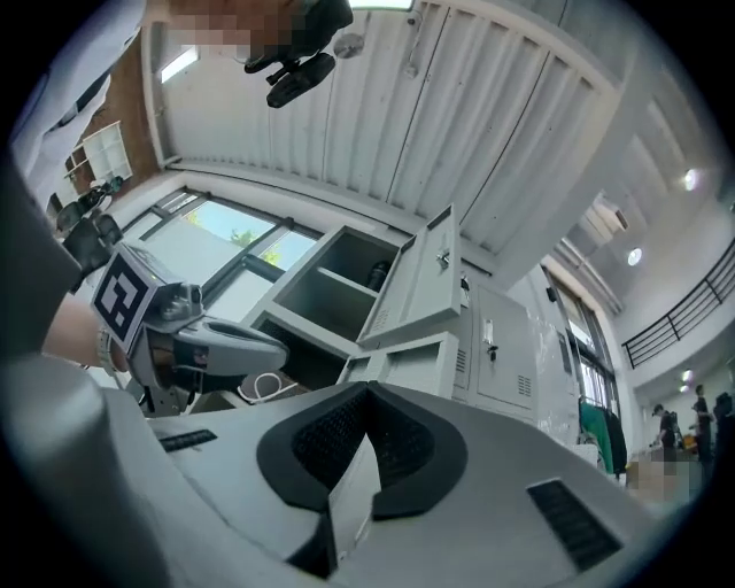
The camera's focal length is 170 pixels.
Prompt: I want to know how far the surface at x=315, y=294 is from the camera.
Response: 0.660 m.

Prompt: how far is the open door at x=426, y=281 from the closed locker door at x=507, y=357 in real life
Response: 0.413 m.

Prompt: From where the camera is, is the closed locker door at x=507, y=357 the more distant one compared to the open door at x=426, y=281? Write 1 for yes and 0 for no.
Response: 1

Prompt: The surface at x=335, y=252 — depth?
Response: 0.674 m.

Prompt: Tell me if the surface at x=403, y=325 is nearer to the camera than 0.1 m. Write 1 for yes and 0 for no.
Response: 0

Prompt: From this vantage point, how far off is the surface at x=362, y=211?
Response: 1.519 m.

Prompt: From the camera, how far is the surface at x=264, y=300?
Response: 0.406 m.

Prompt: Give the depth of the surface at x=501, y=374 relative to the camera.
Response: 0.410 m.

